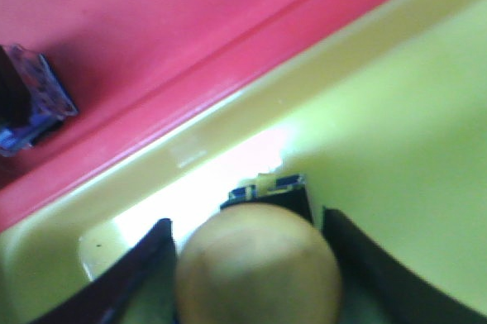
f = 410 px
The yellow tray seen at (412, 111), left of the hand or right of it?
right
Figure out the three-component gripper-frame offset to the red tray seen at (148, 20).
left by 4.5 centimetres; up by 5.5 centimetres; forward by 8.4 centimetres
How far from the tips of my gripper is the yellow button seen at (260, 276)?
roughly 2.6 centimetres
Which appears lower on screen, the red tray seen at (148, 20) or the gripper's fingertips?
the gripper's fingertips
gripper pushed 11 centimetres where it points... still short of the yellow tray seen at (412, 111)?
no
